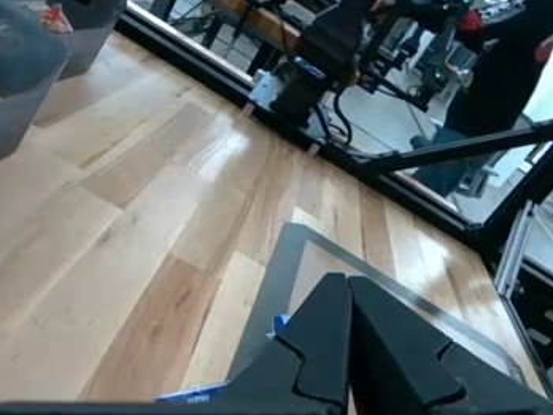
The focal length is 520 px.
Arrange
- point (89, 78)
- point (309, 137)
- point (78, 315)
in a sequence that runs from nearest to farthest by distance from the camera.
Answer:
1. point (78, 315)
2. point (89, 78)
3. point (309, 137)

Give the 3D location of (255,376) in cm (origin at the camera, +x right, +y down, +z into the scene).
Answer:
(-0.3, 2.1, 6.4)

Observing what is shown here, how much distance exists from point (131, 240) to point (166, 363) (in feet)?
0.358

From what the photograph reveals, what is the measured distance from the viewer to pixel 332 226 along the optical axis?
0.598 meters

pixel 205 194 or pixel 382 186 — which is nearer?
pixel 205 194

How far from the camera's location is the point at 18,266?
1.002ft

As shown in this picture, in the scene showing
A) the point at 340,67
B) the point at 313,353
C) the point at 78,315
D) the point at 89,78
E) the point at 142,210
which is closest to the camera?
the point at 313,353

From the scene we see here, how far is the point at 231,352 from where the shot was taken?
1.111 feet

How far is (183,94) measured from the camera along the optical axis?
0.698 metres

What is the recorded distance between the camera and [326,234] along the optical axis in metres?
0.573

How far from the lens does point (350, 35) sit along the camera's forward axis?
0.688 metres

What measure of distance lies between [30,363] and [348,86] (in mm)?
576

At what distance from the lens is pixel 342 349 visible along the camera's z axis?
0.071 metres

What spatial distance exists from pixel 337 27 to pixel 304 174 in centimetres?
20.1

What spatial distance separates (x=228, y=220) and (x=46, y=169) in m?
0.159

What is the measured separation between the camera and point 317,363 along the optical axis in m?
0.066

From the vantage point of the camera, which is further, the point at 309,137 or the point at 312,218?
the point at 309,137

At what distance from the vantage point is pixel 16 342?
10.43 inches

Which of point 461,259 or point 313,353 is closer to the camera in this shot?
point 313,353

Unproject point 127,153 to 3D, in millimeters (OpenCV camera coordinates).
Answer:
(-136, -50, 484)

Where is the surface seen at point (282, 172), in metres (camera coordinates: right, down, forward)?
(0.008, -0.044, 0.654)

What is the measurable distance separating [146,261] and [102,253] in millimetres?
32

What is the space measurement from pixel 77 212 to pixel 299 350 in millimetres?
337
